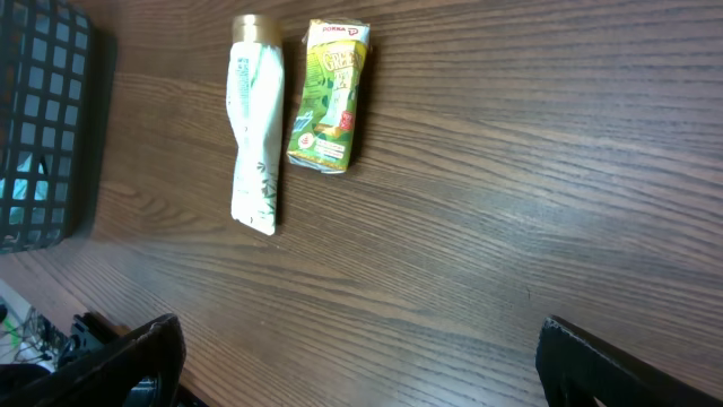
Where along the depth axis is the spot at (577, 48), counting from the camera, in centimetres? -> 27.0 centimetres
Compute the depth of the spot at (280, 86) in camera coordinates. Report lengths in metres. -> 0.356 metres
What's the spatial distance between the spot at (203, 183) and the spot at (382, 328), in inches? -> 11.0 inches
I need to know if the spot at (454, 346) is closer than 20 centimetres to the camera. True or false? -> false
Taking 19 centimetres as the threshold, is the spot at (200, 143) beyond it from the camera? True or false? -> true
